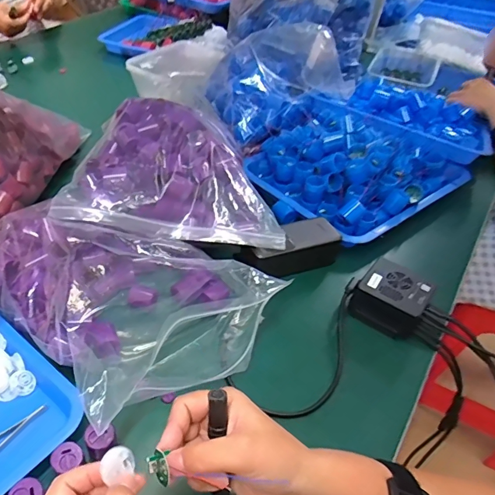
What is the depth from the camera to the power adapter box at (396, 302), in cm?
53.3
